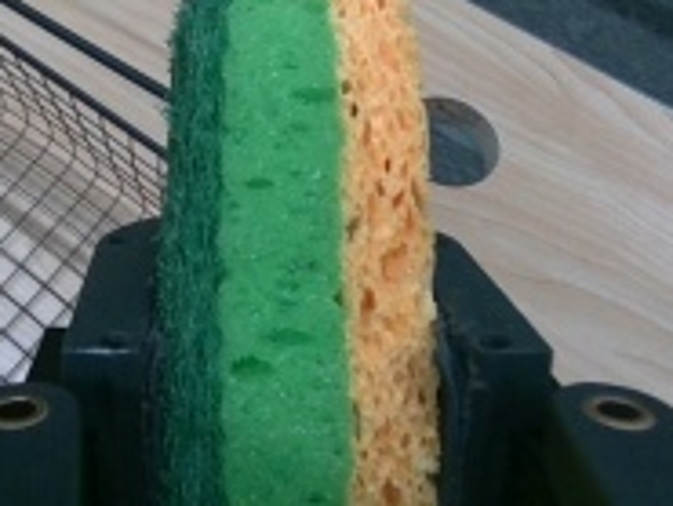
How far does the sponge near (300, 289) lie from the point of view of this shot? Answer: 0.075 meters
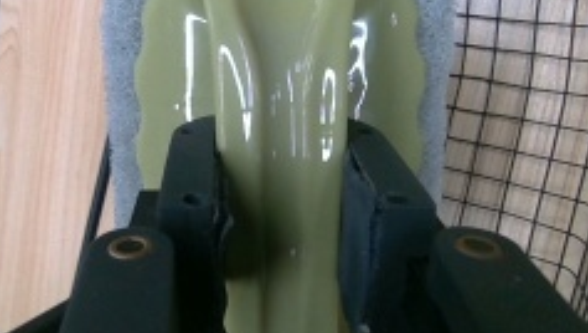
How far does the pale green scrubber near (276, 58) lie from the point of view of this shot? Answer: 0.088 meters
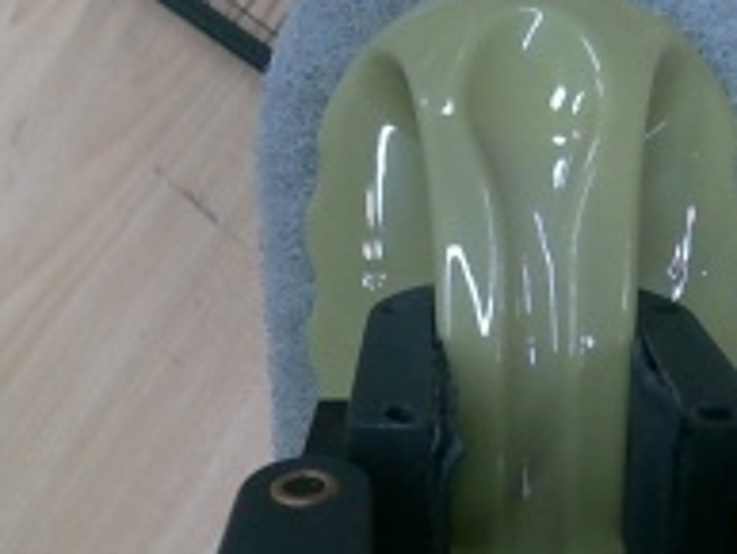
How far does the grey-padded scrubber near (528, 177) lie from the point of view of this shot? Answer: 0.090 meters
